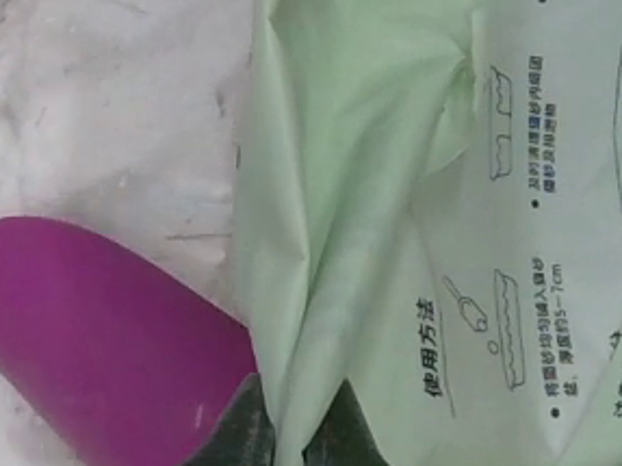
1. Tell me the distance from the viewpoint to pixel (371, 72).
17.2 cm.
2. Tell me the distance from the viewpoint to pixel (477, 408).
16.8 cm.
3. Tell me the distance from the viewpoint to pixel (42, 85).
30.9 cm.
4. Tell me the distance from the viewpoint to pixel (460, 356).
17.1 cm.
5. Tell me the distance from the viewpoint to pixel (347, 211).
15.4 cm.
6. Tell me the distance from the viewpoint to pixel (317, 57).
16.6 cm.
